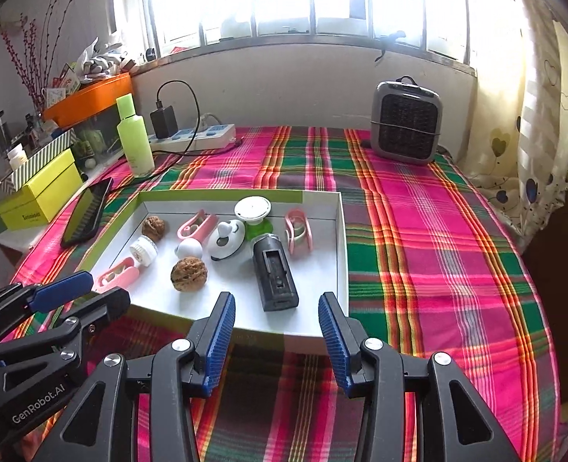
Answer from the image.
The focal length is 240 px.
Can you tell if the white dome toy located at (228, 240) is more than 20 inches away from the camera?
no

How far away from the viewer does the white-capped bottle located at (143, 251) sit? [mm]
about 199 millimetres

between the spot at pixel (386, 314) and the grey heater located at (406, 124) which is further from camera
the grey heater located at (406, 124)

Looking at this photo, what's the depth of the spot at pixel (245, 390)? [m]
about 0.132 metres

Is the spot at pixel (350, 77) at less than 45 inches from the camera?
yes

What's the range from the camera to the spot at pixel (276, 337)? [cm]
about 13.3 centimetres

